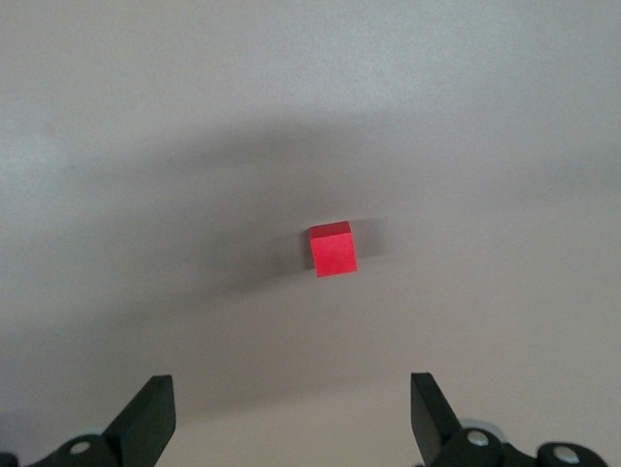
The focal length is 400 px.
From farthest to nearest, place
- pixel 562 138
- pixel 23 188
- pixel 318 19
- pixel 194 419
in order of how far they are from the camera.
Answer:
pixel 194 419
pixel 23 188
pixel 562 138
pixel 318 19

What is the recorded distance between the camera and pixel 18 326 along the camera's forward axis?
1.312 ft

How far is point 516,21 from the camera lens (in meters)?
0.309

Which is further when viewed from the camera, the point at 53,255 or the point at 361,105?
the point at 53,255

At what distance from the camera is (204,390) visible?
0.419 metres

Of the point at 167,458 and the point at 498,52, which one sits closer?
the point at 498,52

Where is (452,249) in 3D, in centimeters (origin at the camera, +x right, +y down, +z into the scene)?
(13.1, 1.4, 36.7)

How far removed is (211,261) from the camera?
0.376 metres

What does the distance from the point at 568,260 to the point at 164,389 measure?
37.1 cm

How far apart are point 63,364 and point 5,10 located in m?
0.321

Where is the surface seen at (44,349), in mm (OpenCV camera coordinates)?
(-269, 117, 408)

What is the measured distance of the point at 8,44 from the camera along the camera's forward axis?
0.323 m

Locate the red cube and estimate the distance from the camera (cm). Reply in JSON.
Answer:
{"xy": [330, 250], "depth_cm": 33.5}

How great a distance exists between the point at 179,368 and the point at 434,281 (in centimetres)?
27.0

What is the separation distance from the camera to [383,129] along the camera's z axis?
33.6 cm

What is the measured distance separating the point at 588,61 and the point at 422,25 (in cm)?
13.9

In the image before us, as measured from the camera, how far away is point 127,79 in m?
0.329

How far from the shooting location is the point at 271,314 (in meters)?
0.391
